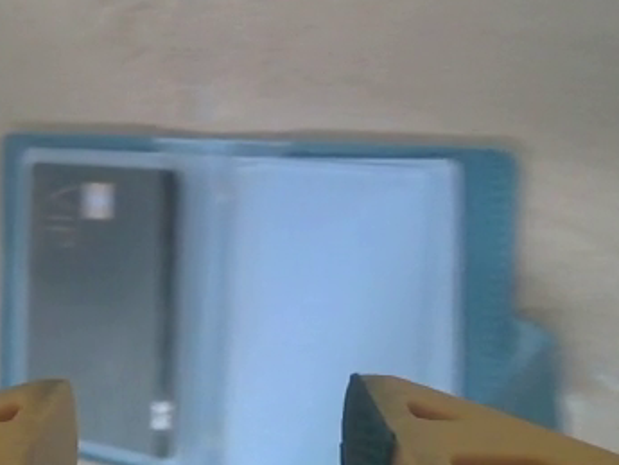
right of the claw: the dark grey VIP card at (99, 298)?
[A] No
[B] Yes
A
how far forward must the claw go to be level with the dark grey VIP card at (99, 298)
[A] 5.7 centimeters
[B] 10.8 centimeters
B
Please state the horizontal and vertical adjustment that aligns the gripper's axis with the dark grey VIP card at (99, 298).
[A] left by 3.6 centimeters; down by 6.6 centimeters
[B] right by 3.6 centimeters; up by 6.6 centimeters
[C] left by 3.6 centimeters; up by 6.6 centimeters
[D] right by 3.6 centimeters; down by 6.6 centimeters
A
